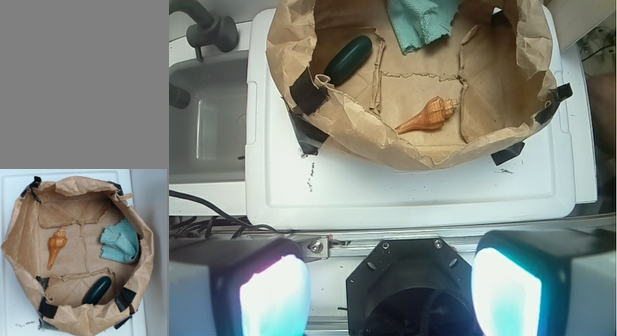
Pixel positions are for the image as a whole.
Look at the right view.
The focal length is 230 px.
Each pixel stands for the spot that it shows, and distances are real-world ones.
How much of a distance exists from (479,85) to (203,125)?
1.258 ft

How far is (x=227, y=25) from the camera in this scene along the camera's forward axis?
28.6 cm

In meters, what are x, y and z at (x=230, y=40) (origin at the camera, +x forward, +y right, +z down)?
(0.295, -0.208, -0.179)

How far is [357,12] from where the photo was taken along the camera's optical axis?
28.4 cm

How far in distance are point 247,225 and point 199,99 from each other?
0.657ft

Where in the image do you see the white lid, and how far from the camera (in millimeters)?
[413, 193], 281 millimeters

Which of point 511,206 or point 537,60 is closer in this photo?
point 537,60

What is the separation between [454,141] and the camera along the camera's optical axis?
11.16 inches

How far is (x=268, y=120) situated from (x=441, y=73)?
0.229 meters

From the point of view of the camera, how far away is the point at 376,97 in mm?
286

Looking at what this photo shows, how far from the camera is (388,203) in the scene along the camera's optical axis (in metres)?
0.281

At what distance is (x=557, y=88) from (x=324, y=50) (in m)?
0.259

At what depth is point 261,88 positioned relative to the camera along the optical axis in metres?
0.291

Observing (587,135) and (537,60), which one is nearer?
(537,60)

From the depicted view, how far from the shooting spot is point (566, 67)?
0.953 ft

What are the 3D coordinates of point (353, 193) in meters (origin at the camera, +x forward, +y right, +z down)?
(0.282, -0.035, 0.027)

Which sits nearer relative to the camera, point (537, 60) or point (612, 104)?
point (537, 60)

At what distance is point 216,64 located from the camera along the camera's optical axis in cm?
30.8
